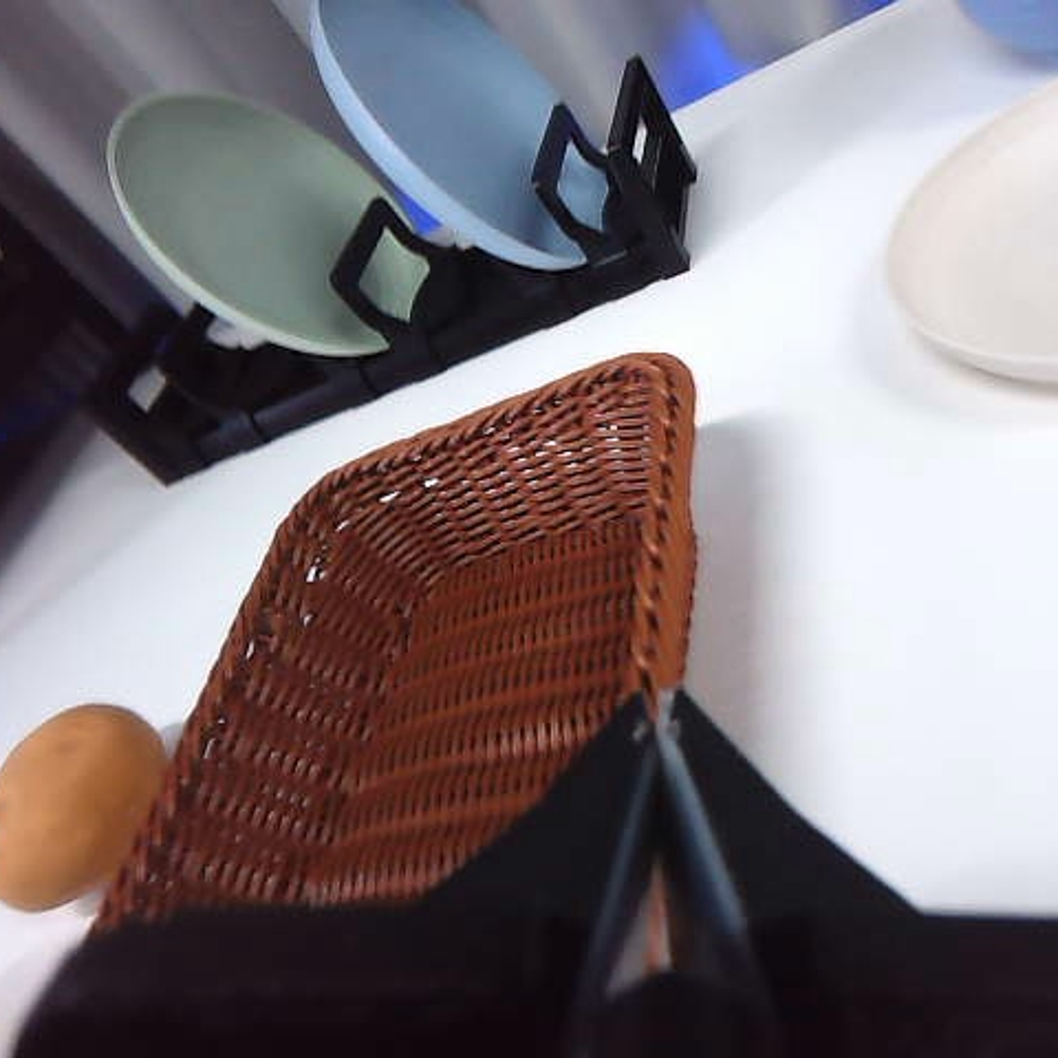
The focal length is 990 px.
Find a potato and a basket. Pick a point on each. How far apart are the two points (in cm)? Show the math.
Potato: pixel (65, 805), depth ≈ 38.6 cm
Basket: pixel (472, 589), depth ≈ 43.5 cm
Offset in the image plane ≈ 16.9 cm
Depth offset = 43.5 - 38.6 = 4.9 cm
Straight-line distance = √(offset in the image plane² + depth offset²) = √(16.9² + 4.9²) = 17.6 cm
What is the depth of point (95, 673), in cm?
56.6
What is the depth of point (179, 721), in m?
0.493
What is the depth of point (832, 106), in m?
0.624
